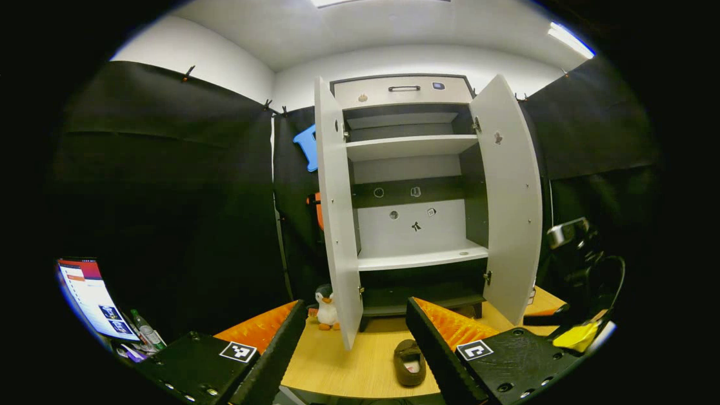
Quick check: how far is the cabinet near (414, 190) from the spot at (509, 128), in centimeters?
51.6 centimeters
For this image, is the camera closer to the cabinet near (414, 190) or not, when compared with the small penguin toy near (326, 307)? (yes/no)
No
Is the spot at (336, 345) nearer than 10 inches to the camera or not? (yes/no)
No
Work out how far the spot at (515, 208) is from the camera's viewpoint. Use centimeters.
40.2 centimeters
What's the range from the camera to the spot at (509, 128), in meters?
0.372 meters
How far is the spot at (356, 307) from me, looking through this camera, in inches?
19.9 inches
